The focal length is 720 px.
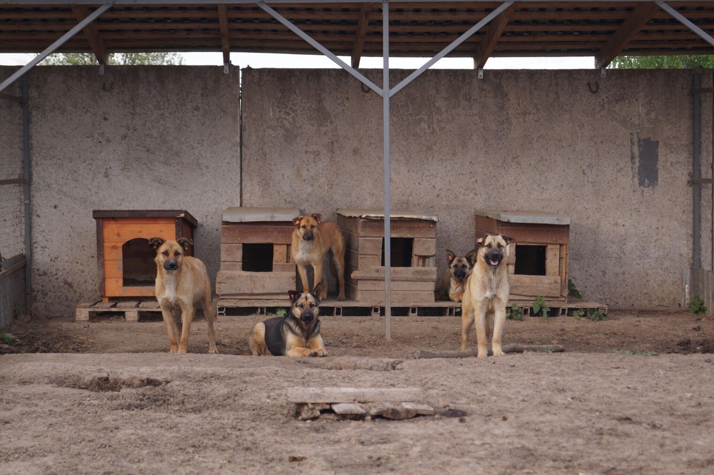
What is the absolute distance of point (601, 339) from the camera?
8.62 meters

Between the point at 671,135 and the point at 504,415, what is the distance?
324 inches

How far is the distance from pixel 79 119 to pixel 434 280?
18.9 ft

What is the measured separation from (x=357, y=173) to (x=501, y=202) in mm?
2301

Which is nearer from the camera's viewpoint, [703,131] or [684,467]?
[684,467]

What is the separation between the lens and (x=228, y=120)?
10.8 metres

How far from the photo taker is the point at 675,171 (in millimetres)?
11180

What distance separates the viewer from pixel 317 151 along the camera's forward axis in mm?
10953

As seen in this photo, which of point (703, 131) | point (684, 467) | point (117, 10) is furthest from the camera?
point (703, 131)

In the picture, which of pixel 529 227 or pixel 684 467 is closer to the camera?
pixel 684 467

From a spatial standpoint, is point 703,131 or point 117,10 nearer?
point 117,10

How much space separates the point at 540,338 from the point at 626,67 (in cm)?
1624

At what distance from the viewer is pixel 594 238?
11.2 metres

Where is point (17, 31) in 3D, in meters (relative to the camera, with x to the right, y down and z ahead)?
(-4.68, -2.84, 9.88)

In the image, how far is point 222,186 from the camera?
426 inches

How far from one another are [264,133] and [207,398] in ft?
21.1

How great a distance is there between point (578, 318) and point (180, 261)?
558cm

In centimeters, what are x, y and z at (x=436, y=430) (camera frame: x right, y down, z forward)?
(47, 114, 425)

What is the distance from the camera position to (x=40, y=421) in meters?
4.48

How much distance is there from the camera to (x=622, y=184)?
11.2 m

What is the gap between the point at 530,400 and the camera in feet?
15.7

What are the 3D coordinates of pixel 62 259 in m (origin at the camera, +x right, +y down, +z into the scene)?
(-4.38, 0.32, 10.66)

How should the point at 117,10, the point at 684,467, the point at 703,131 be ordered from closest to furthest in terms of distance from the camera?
the point at 684,467, the point at 117,10, the point at 703,131
